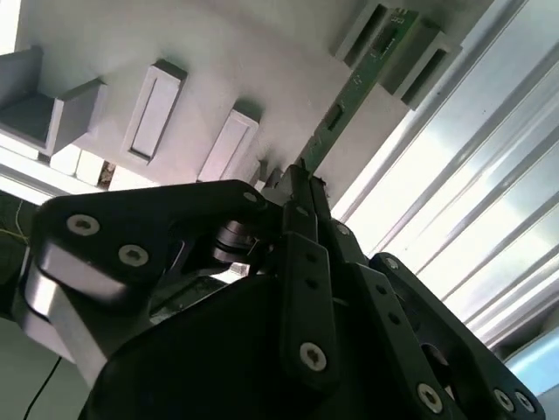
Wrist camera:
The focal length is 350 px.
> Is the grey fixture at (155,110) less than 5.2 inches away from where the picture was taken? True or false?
False.
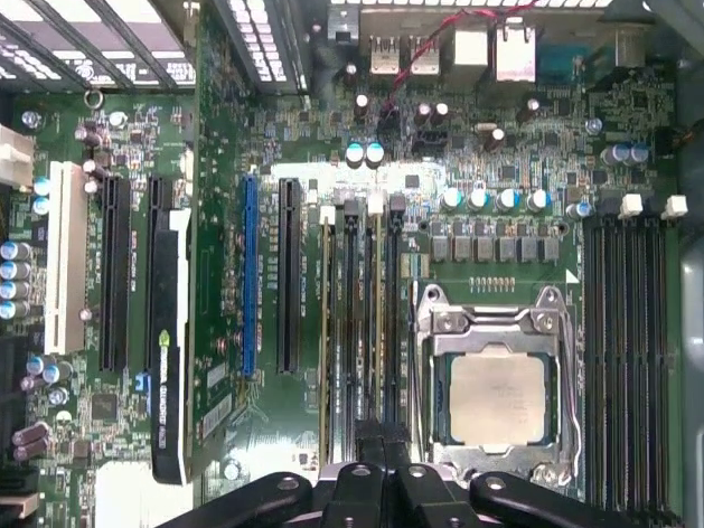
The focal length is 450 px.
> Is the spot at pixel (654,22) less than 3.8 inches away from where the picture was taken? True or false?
False.
